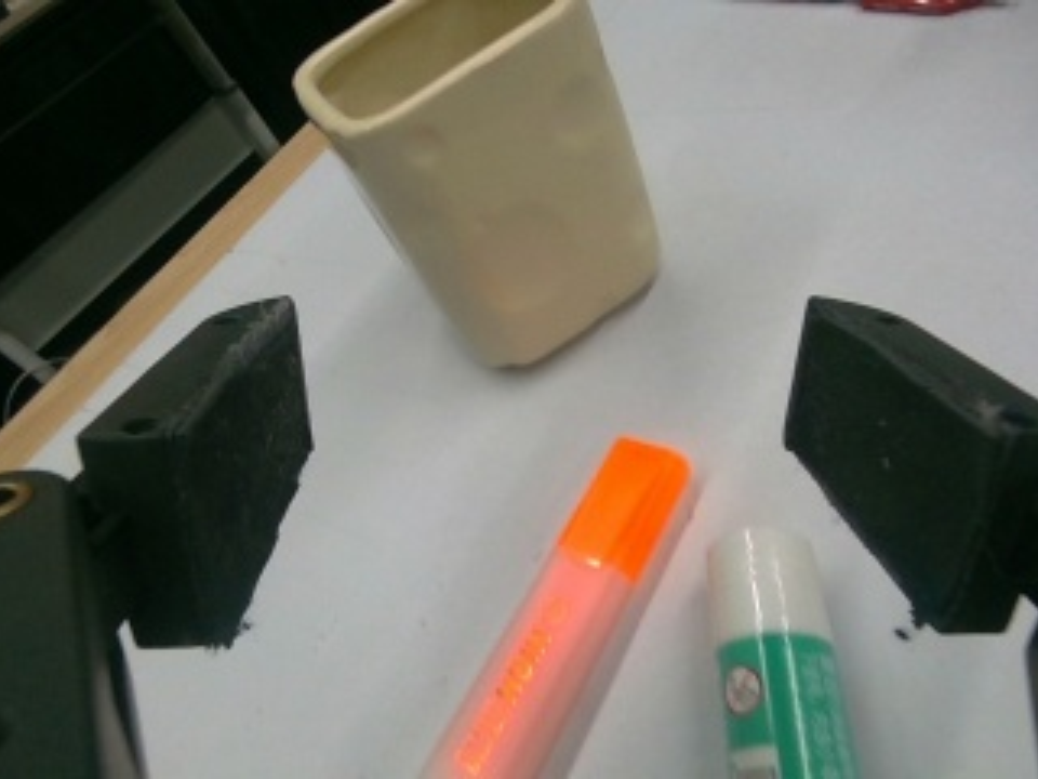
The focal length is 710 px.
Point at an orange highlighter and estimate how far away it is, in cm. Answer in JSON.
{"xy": [549, 667], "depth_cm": 17.4}
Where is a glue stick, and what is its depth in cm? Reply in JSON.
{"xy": [773, 631], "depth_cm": 14.8}
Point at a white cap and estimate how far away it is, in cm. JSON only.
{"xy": [763, 569], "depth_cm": 15.7}
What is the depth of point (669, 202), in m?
0.290
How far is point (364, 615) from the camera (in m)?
0.220
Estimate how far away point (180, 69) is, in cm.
160.5
